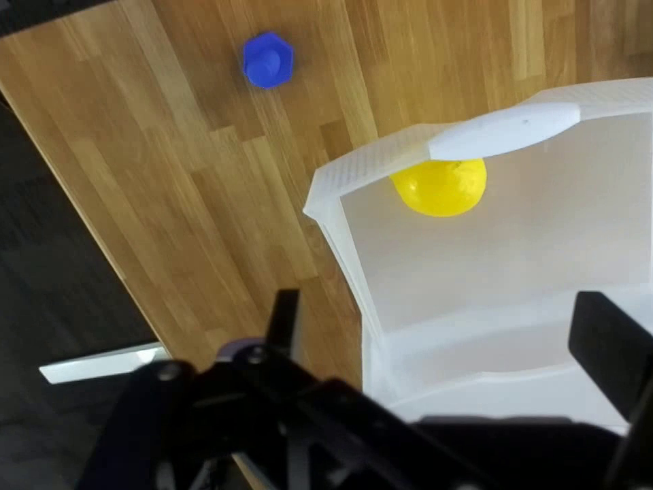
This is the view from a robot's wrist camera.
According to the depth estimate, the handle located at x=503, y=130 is 28cm from the camera.
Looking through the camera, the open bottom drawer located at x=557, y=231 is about 39cm away.
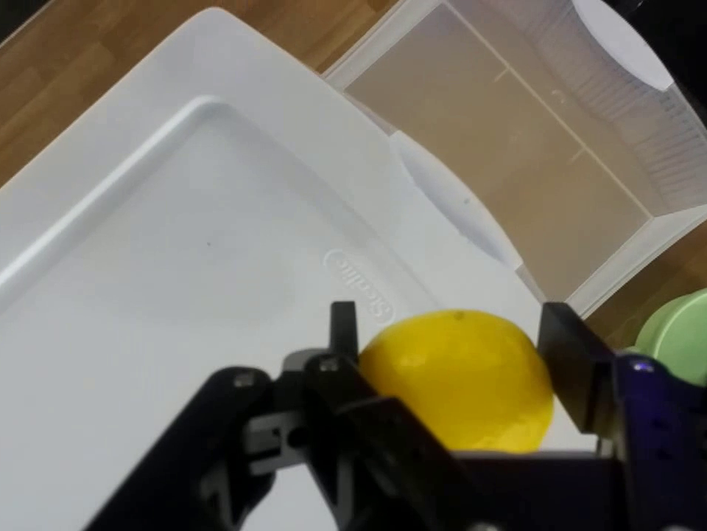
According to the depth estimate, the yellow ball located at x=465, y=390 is 15cm from the camera.
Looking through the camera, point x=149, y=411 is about 23cm away.
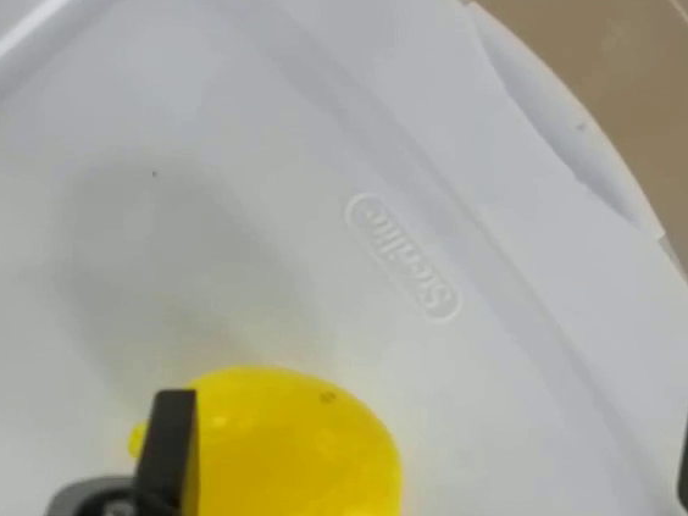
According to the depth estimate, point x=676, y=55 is 42cm from the camera.
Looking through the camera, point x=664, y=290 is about 24cm away.
